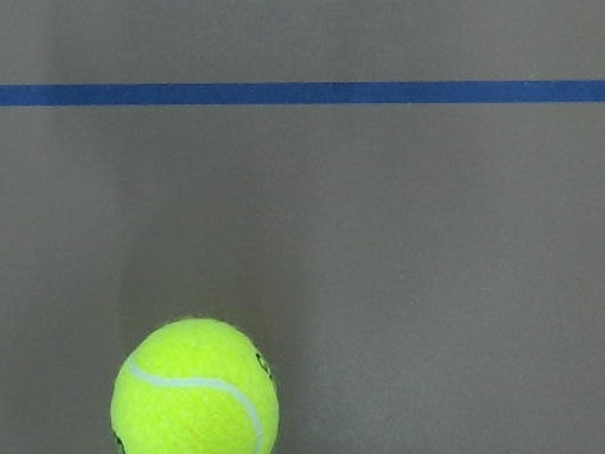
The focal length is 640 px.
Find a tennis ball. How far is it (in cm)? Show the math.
Pixel: (195, 396)
Edge pixels: (113, 395), (276, 395)
Apparent size = 276 - 113 = 163 px
Real size ~ 6.4 cm
Distance = focal length * real size / apparent size = 640 * 6.4 / 163 = 25.1 cm
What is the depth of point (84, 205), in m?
0.306
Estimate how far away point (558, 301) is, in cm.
29.7
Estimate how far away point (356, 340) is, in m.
0.300
